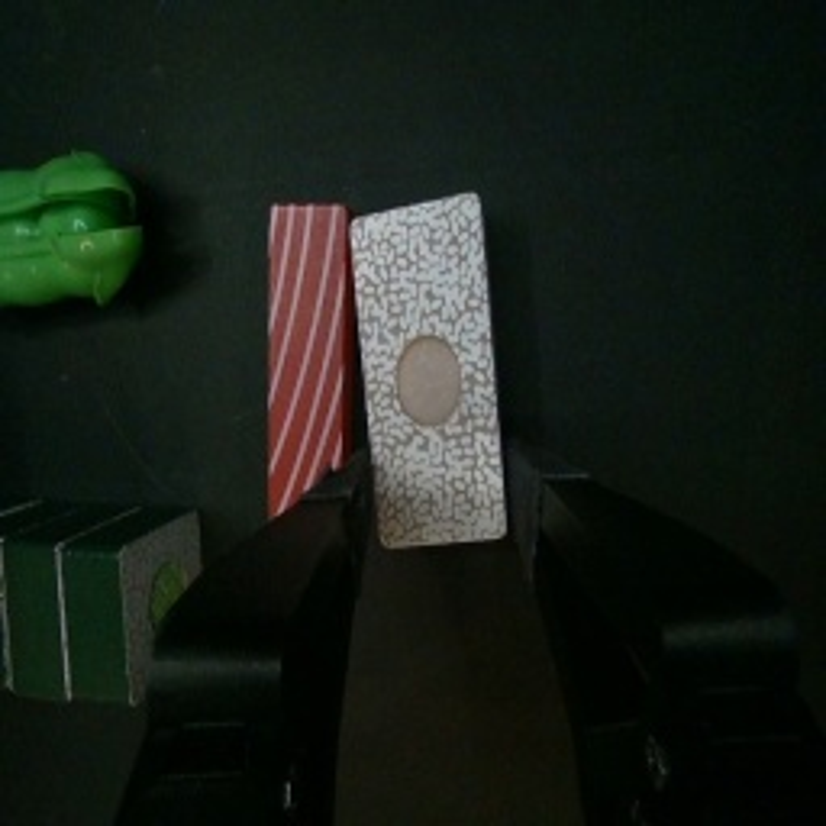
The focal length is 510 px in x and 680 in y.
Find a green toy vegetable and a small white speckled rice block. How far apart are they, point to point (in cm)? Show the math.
Green toy vegetable: at (66, 237), depth ≈ 14.6 cm
Small white speckled rice block: at (427, 372), depth ≈ 13.9 cm
Offset across the image ≈ 10.9 cm
Depth offset = 14.6 − 13.9 = 0.7 cm
Total distance = √(offset across the image² + depth offset²) = √(10.9² + 0.7²) = 10.9 cm
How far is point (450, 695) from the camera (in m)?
0.173
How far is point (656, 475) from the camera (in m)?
0.155
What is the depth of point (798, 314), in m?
0.144
